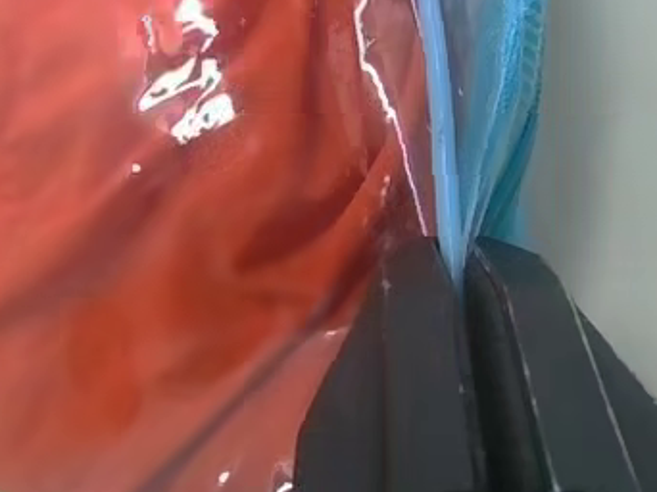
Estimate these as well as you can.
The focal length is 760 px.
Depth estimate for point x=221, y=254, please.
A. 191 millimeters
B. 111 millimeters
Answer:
B
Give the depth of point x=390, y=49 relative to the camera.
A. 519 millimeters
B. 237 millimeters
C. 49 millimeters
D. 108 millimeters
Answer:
D
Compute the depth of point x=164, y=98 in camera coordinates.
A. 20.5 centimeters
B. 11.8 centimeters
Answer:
B
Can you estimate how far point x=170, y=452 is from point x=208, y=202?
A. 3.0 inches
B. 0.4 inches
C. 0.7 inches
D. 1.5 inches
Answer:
D
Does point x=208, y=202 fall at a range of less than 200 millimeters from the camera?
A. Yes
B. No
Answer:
A
